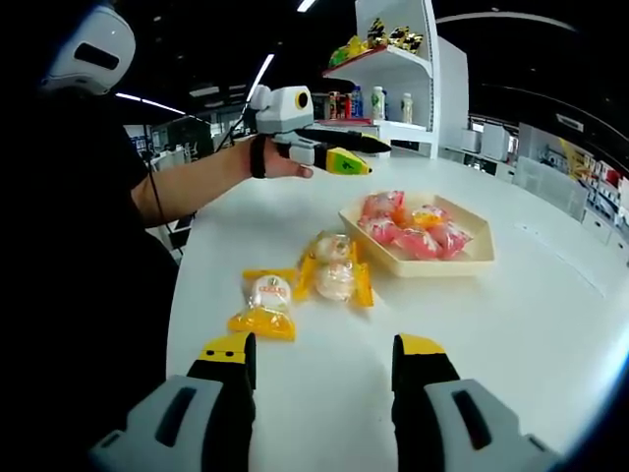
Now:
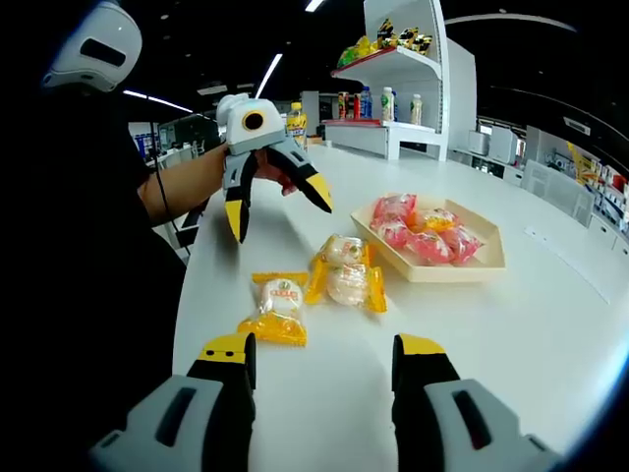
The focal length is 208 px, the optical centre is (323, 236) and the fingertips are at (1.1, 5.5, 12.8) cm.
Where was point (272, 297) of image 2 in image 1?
[261, 293]
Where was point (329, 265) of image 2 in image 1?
[317, 261]
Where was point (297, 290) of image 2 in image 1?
[285, 286]
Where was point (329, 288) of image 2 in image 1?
[317, 284]
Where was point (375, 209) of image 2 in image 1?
[364, 207]
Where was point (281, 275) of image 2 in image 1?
[270, 272]
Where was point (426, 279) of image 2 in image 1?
[413, 274]
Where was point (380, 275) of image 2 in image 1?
[368, 271]
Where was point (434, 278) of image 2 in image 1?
[422, 273]
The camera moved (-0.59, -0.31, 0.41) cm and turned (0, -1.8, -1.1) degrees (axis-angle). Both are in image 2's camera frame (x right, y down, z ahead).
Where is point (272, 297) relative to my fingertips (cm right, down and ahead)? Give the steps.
Match in image 1: (261, 293)
Lens distortion: small
Without the rotation = (261, 293) rotated by (0, 1.8, 1.1) degrees = (267, 291)
Shift in y = 291 - 297 = -6 px, too small to triangulate
Depth ~ 15.4 cm
Right of the camera ~ -4.0 cm
Down from the camera ~ 4.8 cm
Offset = (right, down, depth) - fingertips = (-4.0, 4.8, 15.4) - (1.1, 5.5, 12.8) = (-5.1, -0.7, 2.6) cm
Would the fingertips close on that exact spot? no
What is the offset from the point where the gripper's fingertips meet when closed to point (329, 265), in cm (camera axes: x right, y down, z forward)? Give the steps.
Match in image 1: (317, 261)
Lens distortion: small
Without the rotation = (317, 261) rotated by (0, 1.8, 1.1) degrees = (323, 261)
Shift in x = 323 - 329 = -6 px, too small to triangulate
Depth ~ 19.1 cm
Right of the camera = (x - centre x) * depth / focal length = (329 - 323) * 19.1 / 208 = 0.6 cm
Down from the camera = (y - centre y) * depth / focal length = (265 - 236) * 19.1 / 208 = 2.7 cm
Offset = (right, down, depth) - fingertips = (0.6, 2.7, 19.1) - (1.1, 5.5, 12.8) = (-0.5, -2.8, 6.3) cm
Would the fingertips close on that exact spot? no
